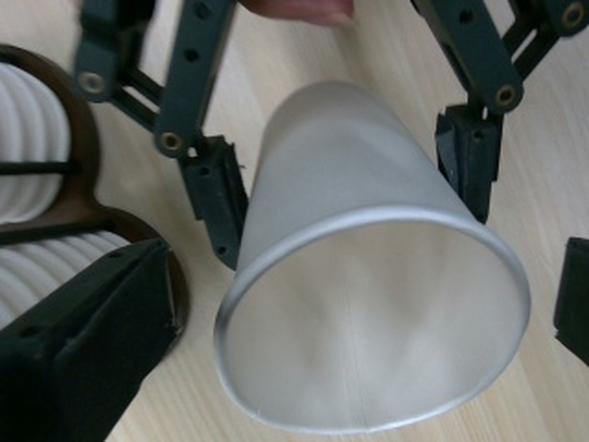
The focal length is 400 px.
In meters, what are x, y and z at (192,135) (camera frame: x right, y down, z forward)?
(-0.026, -0.022, 0.106)

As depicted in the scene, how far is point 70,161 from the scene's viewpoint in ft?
0.752

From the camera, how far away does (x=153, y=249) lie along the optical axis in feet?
0.287

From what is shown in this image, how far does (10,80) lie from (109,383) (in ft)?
0.641

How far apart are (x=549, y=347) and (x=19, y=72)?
31.7 centimetres

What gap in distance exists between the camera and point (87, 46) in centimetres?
9.9

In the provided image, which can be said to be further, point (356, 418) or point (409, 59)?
point (409, 59)

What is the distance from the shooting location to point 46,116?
21.5 centimetres

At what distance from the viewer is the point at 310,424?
0.110 meters

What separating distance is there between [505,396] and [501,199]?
11.1 cm

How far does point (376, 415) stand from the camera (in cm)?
11.2

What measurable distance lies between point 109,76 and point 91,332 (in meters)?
0.066

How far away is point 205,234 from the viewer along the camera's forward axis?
0.235m

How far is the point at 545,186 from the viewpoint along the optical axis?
193 millimetres

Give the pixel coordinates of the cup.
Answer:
(346, 174)

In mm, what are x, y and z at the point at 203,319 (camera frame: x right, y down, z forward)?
(-54, 59, 244)

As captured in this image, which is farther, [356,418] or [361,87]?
[361,87]

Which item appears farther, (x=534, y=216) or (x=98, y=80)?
(x=534, y=216)
